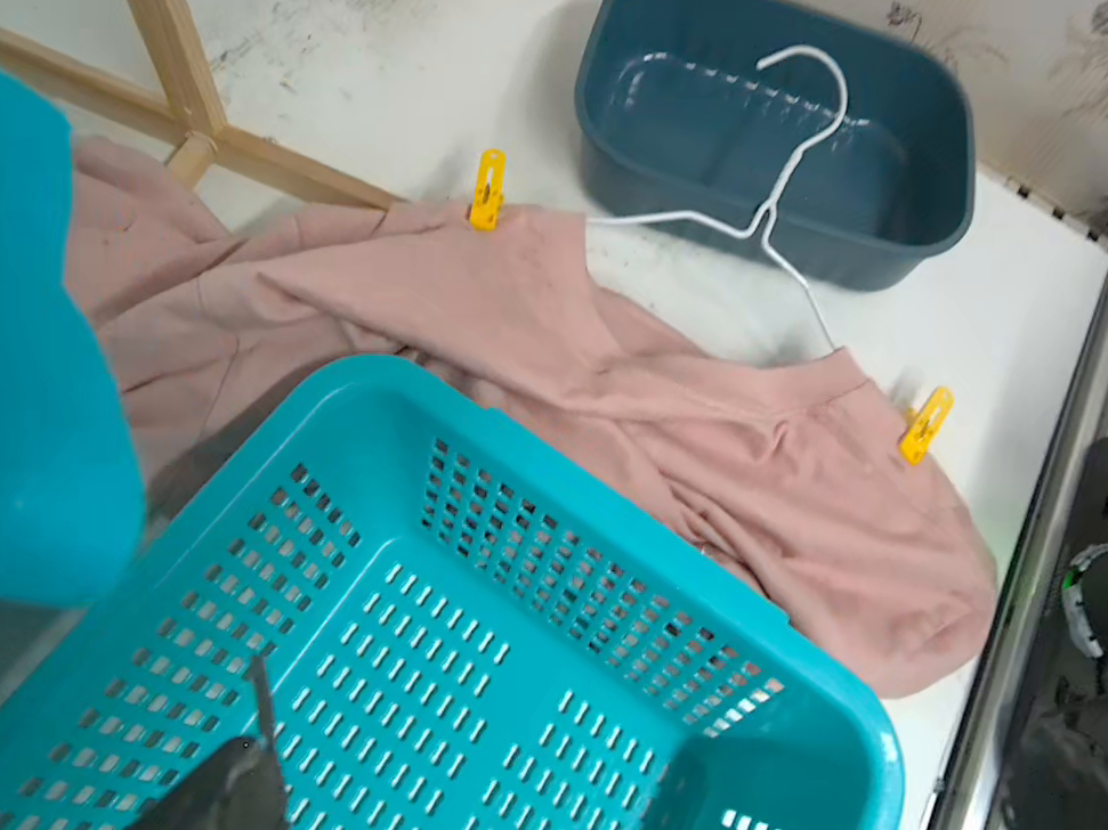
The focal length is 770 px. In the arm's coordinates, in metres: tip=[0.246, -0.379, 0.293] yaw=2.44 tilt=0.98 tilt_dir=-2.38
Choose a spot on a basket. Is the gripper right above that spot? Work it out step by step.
Basket: pixel (590, 771)
Going straight down, the gripper lands at: (546, 784)
Error right in the image: about 0.020 m
Error up in the image: about 0.005 m
Image right, in the arm's axes = (cos(yaw), sin(yaw)) = (cos(2.44), sin(2.44)) = (-0.764, 0.645)
Image up, in the arm's axes = (-sin(yaw), cos(yaw)) = (-0.645, -0.764)
Move = error right * image right + error up * image up = 0.020 * (-0.764, 0.645) + 0.005 * (-0.645, -0.764) = (-0.019, 0.009) m
Target = tip + move = (0.246, -0.379) + (-0.019, 0.009) = (0.227, -0.370) m
Length of the move = sqrt((-0.019)^2 + 0.009^2) = 0.021 m
Lined up (within 0.02 m)? 0.021 >= 0.02, so no
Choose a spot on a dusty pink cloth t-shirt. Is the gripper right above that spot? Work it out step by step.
Dusty pink cloth t-shirt: pixel (750, 453)
Going straight down, the gripper lands at: (546, 784)
Error right in the image: about 0.091 m
Error up in the image: about 0.137 m
Image right, in the arm's axes = (cos(yaw), sin(yaw)) = (cos(2.44), sin(2.44)) = (-0.764, 0.645)
Image up, in the arm's axes = (-sin(yaw), cos(yaw)) = (-0.645, -0.764)
Move = error right * image right + error up * image up = 0.091 * (-0.764, 0.645) + 0.137 * (-0.645, -0.764) = (-0.158, -0.046) m
Target = tip + move = (0.246, -0.379) + (-0.158, -0.046) = (0.088, -0.425) m
Length of the move = sqrt((-0.158)^2 + (-0.046)^2) = 0.165 m
Lined up (within 0.02 m)? 0.165 >= 0.02, so no
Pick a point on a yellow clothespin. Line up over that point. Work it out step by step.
Yellow clothespin: pixel (932, 415)
Going straight down, the gripper lands at: (546, 784)
Error right in the image: about 0.207 m
Error up in the image: about 0.174 m
Image right, in the arm's axes = (cos(yaw), sin(yaw)) = (cos(2.44), sin(2.44)) = (-0.764, 0.645)
Image up, in the arm's axes = (-sin(yaw), cos(yaw)) = (-0.645, -0.764)
Move = error right * image right + error up * image up = 0.207 * (-0.764, 0.645) + 0.174 * (-0.645, -0.764) = (-0.270, 0.001) m
Target = tip + move = (0.246, -0.379) + (-0.270, 0.001) = (-0.024, -0.378) m
Length of the move = sqrt((-0.270)^2 + 0.001^2) = 0.270 m
Lined up before moving (within 0.02 m)? 0.270 >= 0.02, so no
